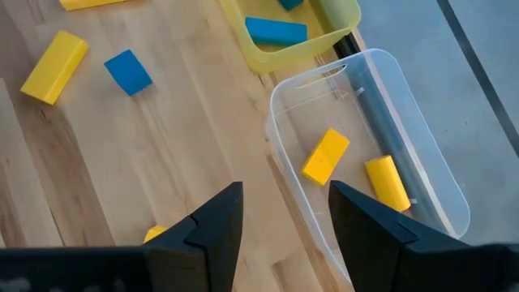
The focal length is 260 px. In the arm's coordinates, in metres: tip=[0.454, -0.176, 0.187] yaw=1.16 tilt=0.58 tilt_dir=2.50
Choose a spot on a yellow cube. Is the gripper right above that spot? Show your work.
Yellow cube: pixel (328, 151)
Spot straight below the gripper: (249, 197)
Offset right in the picture: about 0.088 m
Offset up in the picture: about 0.051 m
Picture right, in the arm's axes = (cos(yaw), sin(yaw)) = (cos(1.16), sin(1.16)) = (0.399, 0.917)
Picture up, in the arm's axes = (-sin(yaw), cos(yaw)) = (-0.917, 0.399)
Move = offset right * picture right + offset up * picture up = 0.088 * (0.399, 0.917) + 0.051 * (-0.917, 0.399) = (-0.012, 0.101) m
Target = tip + move = (0.454, -0.176) + (-0.012, 0.101) = (0.442, -0.075) m
Distance to move = sqrt((-0.012)^2 + 0.101^2) = 0.102 m
Lined up (within 0.02 m)? 0.102 >= 0.02, so no
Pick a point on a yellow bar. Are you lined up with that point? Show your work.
Yellow bar: pixel (62, 57)
Spot straight below the gripper: (249, 197)
Offset right in the picture: about -0.200 m
Offset up in the picture: about 0.142 m
Picture right, in the arm's axes = (cos(yaw), sin(yaw)) = (cos(1.16), sin(1.16)) = (0.399, 0.917)
Picture up, in the arm's axes = (-sin(yaw), cos(yaw)) = (-0.917, 0.399)
Move = offset right * picture right + offset up * picture up = -0.200 * (0.399, 0.917) + 0.142 * (-0.917, 0.399) = (-0.210, -0.127) m
Target = tip + move = (0.454, -0.176) + (-0.210, -0.127) = (0.244, -0.303) m
Distance to move = sqrt((-0.210)^2 + (-0.127)^2) = 0.245 m
Lined up (within 0.02 m)? 0.245 >= 0.02, so no
